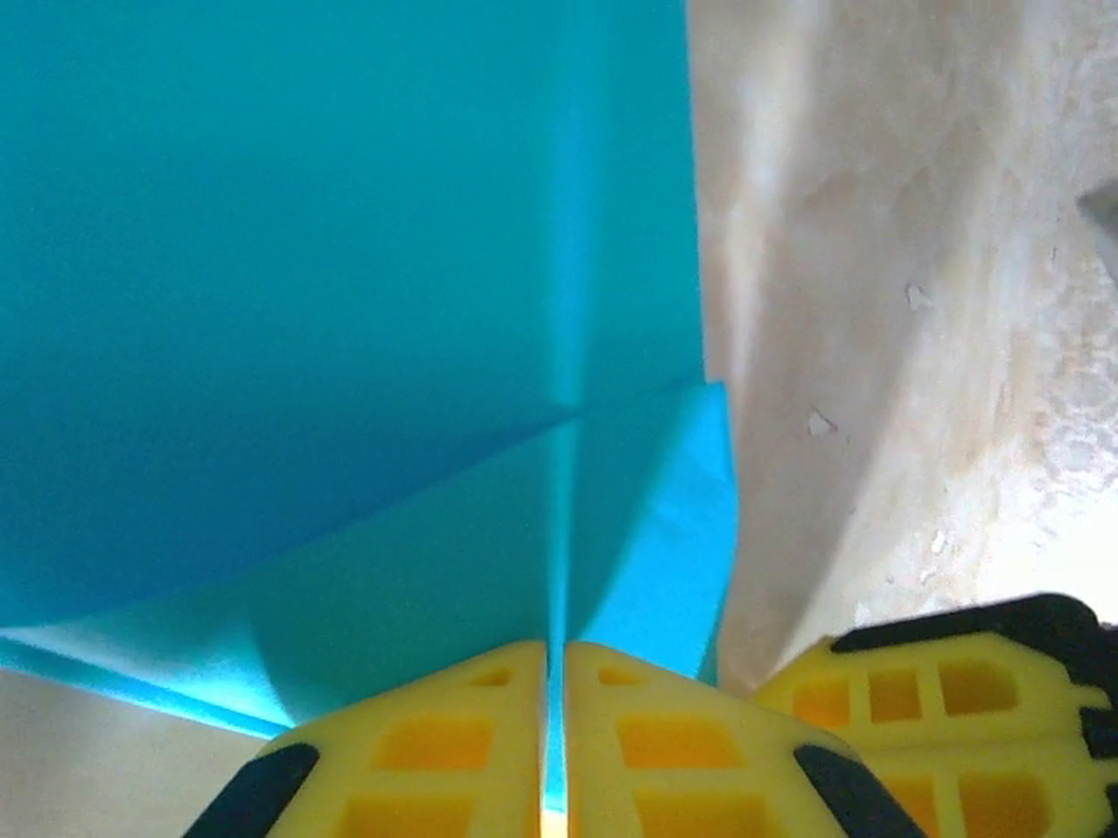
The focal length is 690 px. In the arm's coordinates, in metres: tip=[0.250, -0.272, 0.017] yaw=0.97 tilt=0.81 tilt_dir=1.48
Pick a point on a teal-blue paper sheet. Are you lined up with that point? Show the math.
Teal-blue paper sheet: pixel (362, 418)
Going straight down, the gripper lands at: (528, 662)
Gap right in the picture ≈ -0.024 m
Gap up in the picture ≈ 0.035 m
Picture right, in the arm's axes = (cos(yaw), sin(yaw)) = (cos(0.97), sin(0.97)) = (0.565, 0.825)
Picture up, in the arm's axes = (-sin(yaw), cos(yaw)) = (-0.825, 0.565)
Move = gap right × picture right + gap up × picture up = -0.024 × (0.565, 0.825) + 0.035 × (-0.825, 0.565) = (-0.042, 0.000) m
Target = tip + move = (0.250, -0.272) + (-0.042, 0.000) = (0.208, -0.272) m
Distance to move = √((-0.042)² + 0.000²) = 0.042 m
Lined up (within 0.02 m)? 0.042 ≥ 0.02, so no
